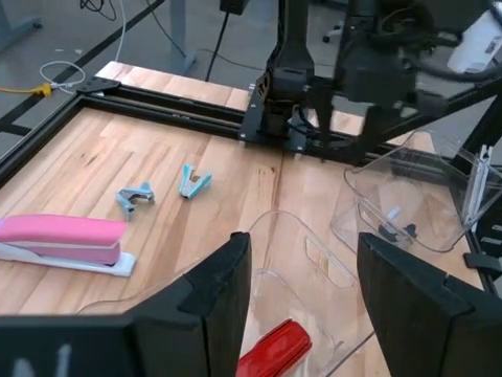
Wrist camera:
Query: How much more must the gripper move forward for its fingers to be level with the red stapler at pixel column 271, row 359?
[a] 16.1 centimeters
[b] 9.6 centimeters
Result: a
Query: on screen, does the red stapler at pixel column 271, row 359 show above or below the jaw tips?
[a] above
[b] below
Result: b
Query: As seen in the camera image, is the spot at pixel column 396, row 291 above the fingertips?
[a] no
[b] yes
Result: a
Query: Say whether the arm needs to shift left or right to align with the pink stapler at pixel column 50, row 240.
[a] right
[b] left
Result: b
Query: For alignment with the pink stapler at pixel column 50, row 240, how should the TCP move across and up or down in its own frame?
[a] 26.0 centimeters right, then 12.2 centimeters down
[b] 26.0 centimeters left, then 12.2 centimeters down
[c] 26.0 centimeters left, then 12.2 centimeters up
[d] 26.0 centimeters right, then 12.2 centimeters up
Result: b
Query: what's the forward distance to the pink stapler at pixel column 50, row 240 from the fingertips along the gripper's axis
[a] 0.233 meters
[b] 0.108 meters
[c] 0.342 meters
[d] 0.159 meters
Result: a
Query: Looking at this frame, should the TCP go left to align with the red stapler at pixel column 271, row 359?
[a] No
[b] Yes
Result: b
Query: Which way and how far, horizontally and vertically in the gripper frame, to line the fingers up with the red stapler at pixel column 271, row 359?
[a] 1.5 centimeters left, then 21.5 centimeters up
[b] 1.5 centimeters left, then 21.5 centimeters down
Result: b
